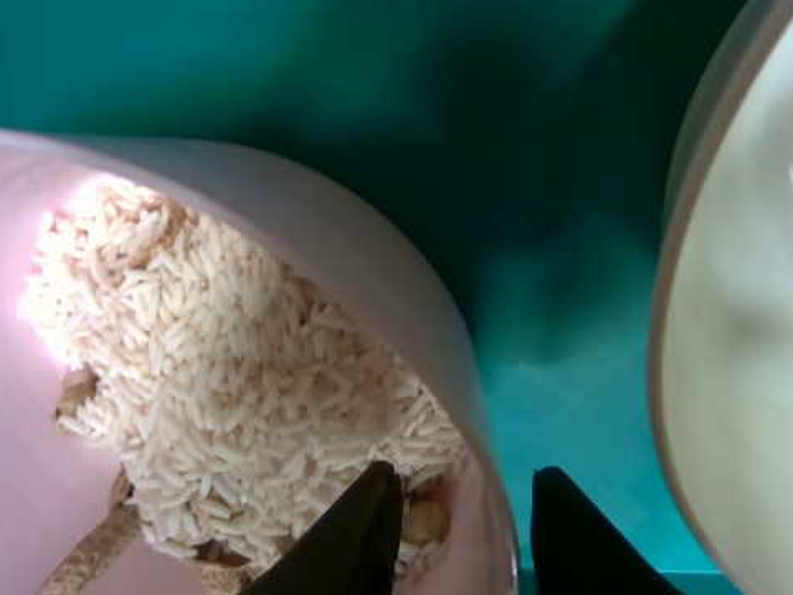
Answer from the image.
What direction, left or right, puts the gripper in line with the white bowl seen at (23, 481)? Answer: Left
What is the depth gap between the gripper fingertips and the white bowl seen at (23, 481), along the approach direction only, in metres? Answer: 0.014 metres
